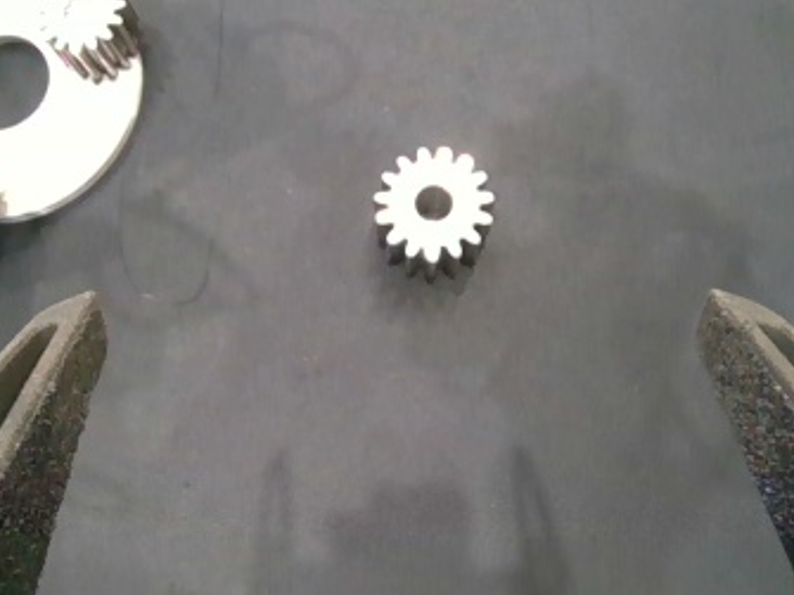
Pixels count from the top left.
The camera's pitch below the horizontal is 76 degrees.
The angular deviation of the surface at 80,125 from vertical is 86 degrees.
